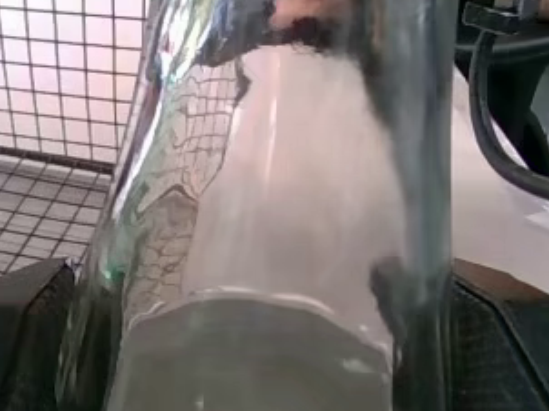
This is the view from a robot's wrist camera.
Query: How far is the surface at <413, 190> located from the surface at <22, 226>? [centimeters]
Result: The 3D distance between the surface at <413, 190> and the surface at <22, 226> comes to 24.7 cm.
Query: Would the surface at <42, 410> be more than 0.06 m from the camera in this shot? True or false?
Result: True
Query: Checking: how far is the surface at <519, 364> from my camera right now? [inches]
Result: The surface at <519, 364> sits 2.8 in from the camera.
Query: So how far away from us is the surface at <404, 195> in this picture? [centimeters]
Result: The surface at <404, 195> appears at a camera distance of 7.5 cm.
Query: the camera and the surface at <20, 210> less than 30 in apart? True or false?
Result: True
